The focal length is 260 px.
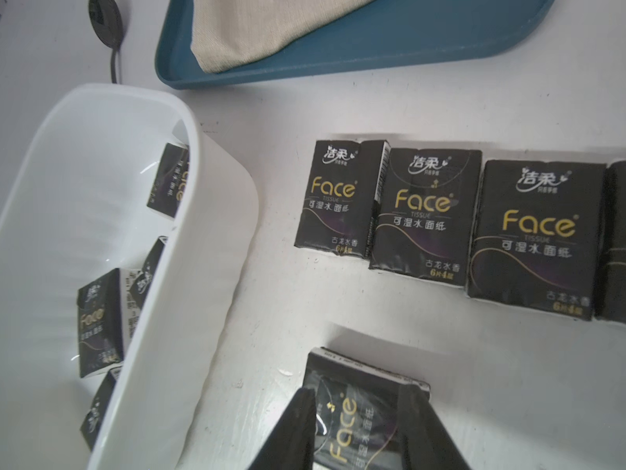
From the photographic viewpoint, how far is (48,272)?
8.32 inches

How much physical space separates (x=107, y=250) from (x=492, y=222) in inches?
10.99

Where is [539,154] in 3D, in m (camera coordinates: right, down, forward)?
(0.116, -0.039, 0.125)

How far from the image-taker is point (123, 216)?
0.237 metres

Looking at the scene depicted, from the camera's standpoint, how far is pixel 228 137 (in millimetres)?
217

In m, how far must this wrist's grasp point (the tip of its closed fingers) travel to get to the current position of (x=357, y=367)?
0.031

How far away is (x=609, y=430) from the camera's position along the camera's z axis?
0.311 feet

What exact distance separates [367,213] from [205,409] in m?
0.161

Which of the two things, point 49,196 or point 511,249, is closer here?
point 511,249

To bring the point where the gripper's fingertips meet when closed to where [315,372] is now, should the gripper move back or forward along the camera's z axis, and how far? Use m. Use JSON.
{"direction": "forward", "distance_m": 0.035}

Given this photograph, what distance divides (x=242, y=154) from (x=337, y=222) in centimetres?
10.8

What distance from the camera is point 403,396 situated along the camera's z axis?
0.243 feet

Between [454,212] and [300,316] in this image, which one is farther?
[300,316]

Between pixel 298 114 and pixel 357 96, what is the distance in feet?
0.141

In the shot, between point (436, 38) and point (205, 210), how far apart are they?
161 mm

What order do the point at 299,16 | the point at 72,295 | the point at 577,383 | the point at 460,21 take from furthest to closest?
the point at 72,295 → the point at 299,16 → the point at 460,21 → the point at 577,383

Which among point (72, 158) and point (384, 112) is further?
point (72, 158)

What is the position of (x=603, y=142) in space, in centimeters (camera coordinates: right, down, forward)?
(13.9, -4.2, 11.4)

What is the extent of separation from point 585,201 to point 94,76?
1.399 ft

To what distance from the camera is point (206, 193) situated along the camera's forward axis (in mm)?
134

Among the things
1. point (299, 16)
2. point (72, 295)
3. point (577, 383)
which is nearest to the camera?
point (577, 383)

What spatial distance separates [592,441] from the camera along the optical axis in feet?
0.316

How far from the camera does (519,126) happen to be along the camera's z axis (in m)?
0.131

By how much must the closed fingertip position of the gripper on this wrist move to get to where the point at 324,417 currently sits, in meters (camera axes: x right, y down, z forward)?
(-0.004, 0.028, 0.030)

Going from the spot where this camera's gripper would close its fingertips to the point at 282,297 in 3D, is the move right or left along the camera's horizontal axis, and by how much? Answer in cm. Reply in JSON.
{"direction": "left", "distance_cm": 2.8}

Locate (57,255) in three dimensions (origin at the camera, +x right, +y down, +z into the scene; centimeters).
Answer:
(-18.8, 1.5, 21.3)

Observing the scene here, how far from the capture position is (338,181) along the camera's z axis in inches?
5.70
